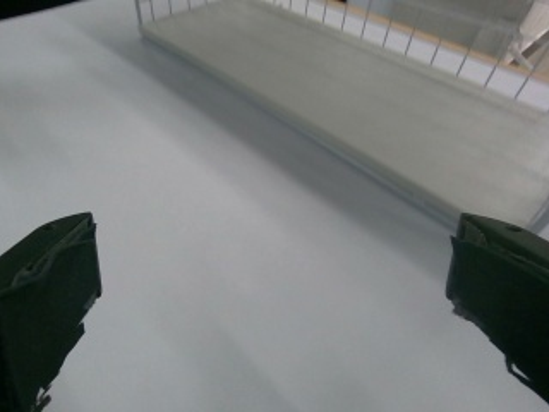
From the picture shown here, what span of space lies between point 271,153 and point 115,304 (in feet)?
0.50

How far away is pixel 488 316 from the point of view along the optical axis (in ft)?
0.27

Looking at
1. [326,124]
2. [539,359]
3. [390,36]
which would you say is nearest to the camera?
[539,359]

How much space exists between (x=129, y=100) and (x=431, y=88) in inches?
10.31

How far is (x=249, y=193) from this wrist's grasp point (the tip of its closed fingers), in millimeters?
144

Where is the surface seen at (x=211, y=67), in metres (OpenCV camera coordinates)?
(-0.058, -0.127, 0.338)

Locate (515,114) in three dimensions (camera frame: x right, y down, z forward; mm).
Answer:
(188, -72, 310)

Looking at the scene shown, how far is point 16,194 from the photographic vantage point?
0.787 feet

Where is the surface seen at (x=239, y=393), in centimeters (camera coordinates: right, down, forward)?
(-1.7, 8.7, 17.1)

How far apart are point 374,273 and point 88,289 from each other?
17.2 cm

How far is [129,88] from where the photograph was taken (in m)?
0.33

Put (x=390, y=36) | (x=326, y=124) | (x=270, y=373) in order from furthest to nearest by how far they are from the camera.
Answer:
(x=390, y=36) → (x=326, y=124) → (x=270, y=373)

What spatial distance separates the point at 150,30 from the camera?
15.10 inches

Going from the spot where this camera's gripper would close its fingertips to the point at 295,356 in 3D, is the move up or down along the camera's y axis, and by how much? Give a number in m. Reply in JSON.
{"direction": "down", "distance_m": 0.067}

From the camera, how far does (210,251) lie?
22.1 cm

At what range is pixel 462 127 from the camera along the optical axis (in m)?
0.29

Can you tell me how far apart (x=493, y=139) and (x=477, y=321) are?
24.1cm

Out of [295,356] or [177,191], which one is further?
[177,191]

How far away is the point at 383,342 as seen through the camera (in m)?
0.19

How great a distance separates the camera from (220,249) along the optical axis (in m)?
0.22

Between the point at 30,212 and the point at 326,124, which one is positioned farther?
the point at 326,124

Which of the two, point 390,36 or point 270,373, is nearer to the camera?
point 270,373

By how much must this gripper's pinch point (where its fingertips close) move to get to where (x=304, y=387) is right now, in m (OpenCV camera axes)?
(0.016, 0.078, 0.063)

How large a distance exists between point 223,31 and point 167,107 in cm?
12.6

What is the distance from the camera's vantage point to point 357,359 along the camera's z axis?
0.609ft

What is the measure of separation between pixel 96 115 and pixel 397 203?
24.7 cm

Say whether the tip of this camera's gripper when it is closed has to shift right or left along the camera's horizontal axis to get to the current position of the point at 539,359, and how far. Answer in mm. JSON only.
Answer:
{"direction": "right", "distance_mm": 50}
